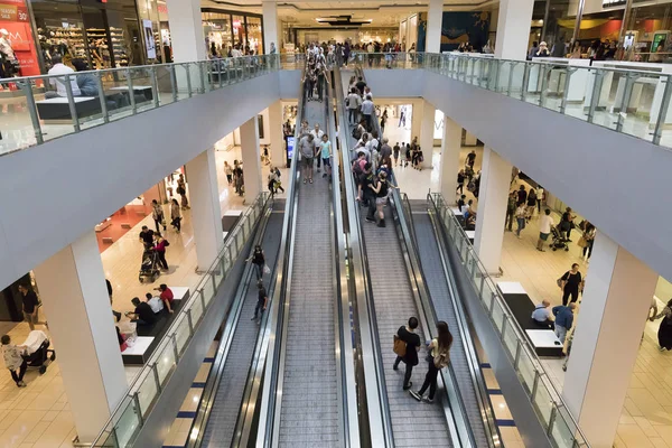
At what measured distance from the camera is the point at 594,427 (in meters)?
7.55

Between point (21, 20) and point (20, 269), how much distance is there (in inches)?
326

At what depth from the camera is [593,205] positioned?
6.88 m

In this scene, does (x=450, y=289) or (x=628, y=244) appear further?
(x=450, y=289)

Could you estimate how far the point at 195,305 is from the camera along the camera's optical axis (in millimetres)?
10227

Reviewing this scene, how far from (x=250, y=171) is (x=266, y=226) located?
436cm

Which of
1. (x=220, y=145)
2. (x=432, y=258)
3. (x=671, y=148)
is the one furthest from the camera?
(x=220, y=145)

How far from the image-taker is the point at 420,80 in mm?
21625

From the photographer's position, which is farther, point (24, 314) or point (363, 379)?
point (24, 314)

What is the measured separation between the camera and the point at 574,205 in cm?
746

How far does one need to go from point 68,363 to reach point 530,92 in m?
9.47

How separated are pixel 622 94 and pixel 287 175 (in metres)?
19.5

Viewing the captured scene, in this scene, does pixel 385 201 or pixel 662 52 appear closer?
pixel 385 201

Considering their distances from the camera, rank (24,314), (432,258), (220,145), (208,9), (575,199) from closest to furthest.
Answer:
(575,199) → (24,314) → (432,258) → (208,9) → (220,145)

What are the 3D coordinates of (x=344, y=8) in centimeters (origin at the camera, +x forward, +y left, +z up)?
(2761, -49, 1255)

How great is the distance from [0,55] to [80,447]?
6.59 meters

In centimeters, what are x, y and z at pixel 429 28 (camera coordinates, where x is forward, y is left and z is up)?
(2216, -437, 913)

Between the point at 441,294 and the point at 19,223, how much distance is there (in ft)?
33.1

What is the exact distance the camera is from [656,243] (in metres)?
5.41

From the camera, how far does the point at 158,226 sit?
54.2 ft

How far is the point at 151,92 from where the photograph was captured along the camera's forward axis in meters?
8.85

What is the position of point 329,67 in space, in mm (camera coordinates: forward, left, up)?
(21703, 282, 7146)

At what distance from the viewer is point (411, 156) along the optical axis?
2556 cm
